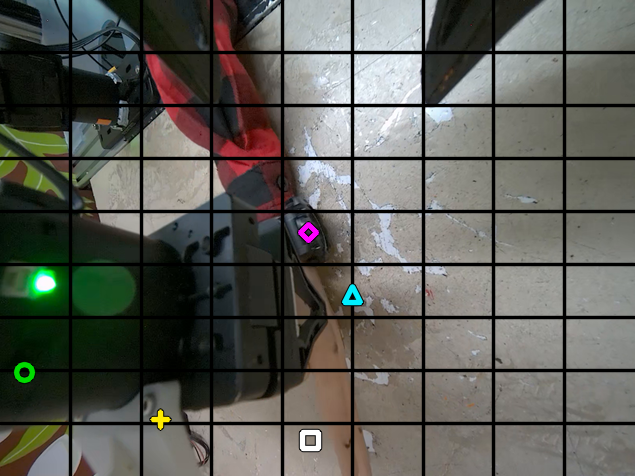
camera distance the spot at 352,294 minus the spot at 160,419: 15.4 centimeters
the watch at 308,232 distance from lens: 21.9 centimeters
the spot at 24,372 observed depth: 6.2 centimeters
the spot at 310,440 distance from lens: 30.3 centimeters
